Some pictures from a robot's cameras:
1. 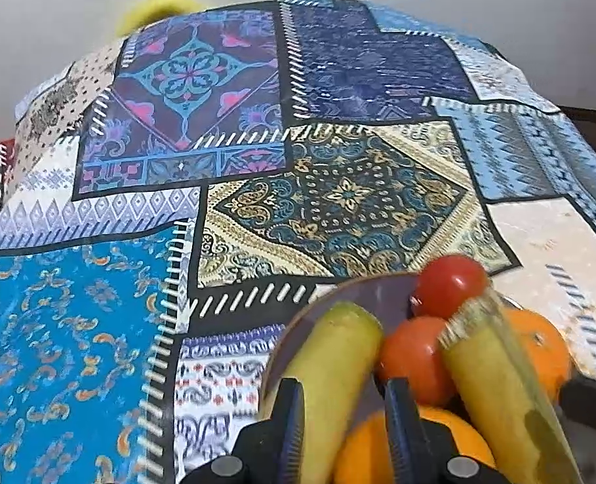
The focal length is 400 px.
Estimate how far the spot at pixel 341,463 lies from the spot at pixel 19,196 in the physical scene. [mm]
359

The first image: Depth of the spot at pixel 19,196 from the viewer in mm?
315

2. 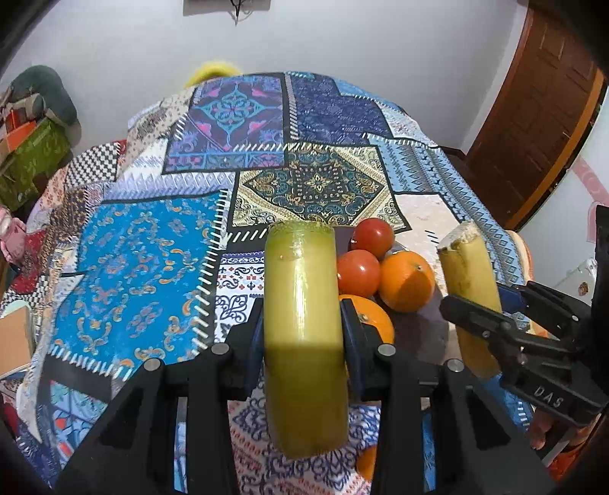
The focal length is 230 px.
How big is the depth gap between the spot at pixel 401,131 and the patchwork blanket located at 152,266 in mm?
210

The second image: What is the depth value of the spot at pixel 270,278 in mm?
102

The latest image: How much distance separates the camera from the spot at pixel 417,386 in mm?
56

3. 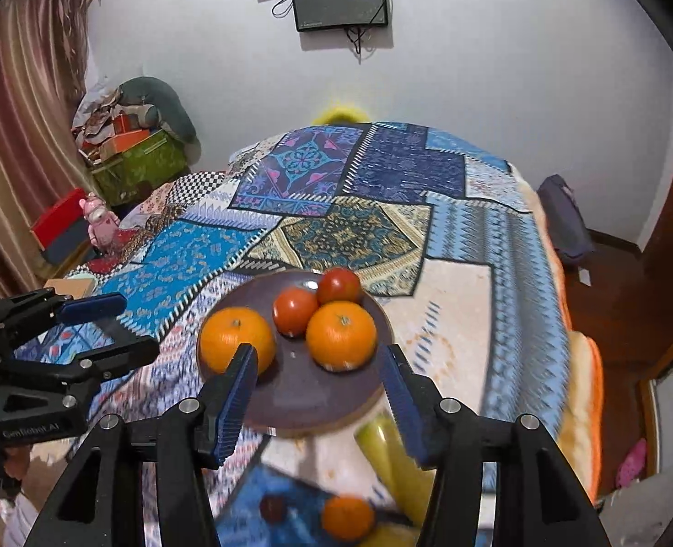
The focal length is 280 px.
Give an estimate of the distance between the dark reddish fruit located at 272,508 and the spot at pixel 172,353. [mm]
195

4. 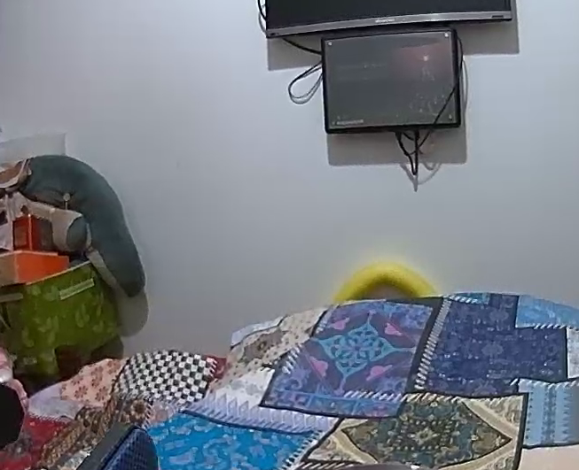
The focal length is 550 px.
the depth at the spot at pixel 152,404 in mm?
1114

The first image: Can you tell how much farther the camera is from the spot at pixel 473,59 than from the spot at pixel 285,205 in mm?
128

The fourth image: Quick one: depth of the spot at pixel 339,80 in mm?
1550

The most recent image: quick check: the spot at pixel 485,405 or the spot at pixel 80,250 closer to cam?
spot at pixel 485,405

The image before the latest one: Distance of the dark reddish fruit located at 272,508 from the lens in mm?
156

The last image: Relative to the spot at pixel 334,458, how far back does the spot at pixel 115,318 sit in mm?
1363

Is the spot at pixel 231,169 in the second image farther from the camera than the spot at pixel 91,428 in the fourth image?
No.

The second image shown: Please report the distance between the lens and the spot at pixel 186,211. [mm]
289

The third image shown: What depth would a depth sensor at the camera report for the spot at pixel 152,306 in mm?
311

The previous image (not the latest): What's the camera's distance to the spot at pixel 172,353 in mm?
264

